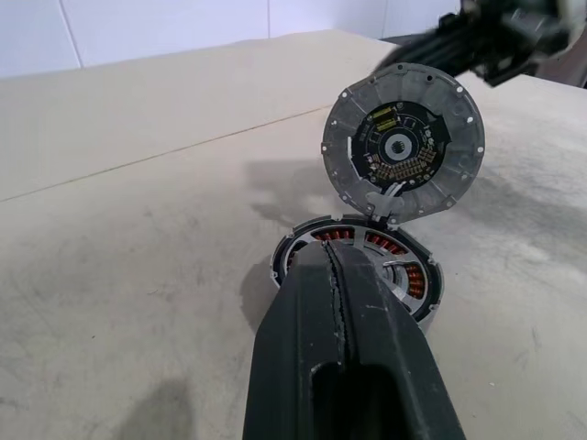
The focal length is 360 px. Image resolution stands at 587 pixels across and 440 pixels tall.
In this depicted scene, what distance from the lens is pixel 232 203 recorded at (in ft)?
0.949

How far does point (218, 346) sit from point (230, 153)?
214 mm

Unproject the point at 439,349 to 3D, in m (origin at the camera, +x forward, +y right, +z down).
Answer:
(0.195, 0.077, 0.069)

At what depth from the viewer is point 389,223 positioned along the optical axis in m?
0.201

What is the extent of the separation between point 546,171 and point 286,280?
377mm

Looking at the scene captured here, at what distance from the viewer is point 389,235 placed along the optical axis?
0.658ft

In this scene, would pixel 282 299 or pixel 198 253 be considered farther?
pixel 198 253

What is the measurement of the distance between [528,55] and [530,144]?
0.241 m

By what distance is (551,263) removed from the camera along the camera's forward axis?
25.0cm

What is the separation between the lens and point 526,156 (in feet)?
1.251

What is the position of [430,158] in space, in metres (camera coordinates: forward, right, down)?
(0.187, 0.069, -0.033)

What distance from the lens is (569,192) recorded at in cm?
32.4

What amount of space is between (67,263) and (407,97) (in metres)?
0.231

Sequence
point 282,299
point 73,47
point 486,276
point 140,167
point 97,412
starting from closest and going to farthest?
point 282,299 → point 97,412 → point 486,276 → point 140,167 → point 73,47

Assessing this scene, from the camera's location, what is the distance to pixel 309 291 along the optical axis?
71 millimetres

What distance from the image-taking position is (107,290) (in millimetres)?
218

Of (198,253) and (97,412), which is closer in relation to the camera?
(97,412)

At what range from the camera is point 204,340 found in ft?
0.632

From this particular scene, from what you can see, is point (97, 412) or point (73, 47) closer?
point (97, 412)

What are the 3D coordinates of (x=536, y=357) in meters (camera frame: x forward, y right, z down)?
(0.193, 0.128, 0.073)

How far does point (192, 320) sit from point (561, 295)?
227 mm

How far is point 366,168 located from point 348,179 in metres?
0.012

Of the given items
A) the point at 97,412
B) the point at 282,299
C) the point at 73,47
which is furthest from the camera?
the point at 73,47
